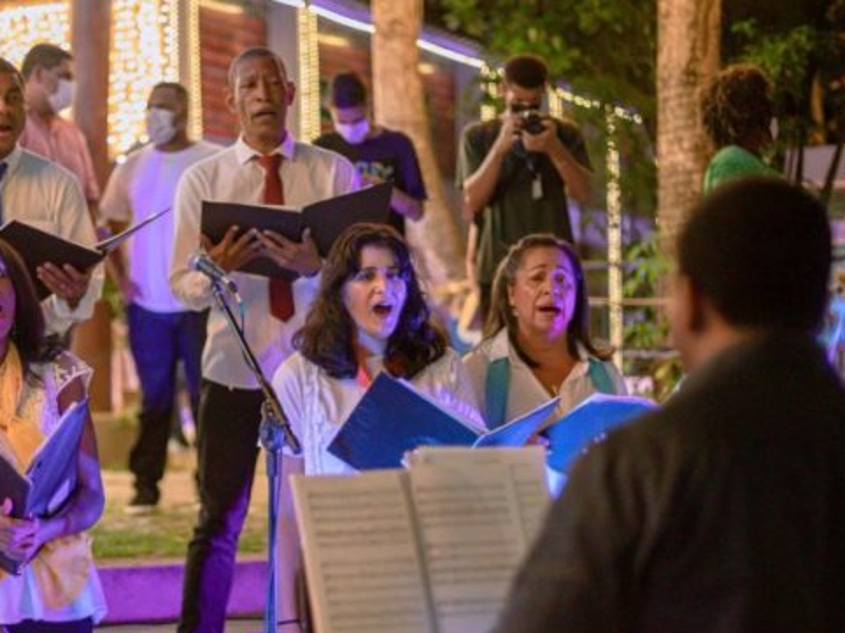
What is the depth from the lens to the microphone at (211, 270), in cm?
528.5
